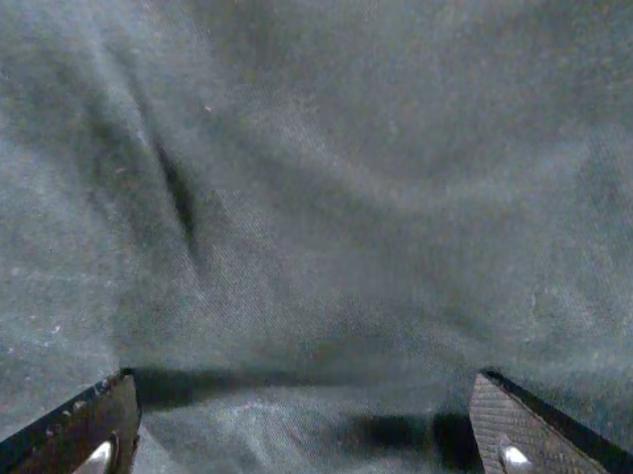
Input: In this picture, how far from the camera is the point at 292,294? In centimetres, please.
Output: 9.7
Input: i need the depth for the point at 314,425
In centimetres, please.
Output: 10.8
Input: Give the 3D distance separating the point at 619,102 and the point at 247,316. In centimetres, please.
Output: 8.8
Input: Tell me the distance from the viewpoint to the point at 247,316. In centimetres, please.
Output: 9.8
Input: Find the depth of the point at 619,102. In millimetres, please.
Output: 82
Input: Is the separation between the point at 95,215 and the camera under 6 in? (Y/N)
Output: Y
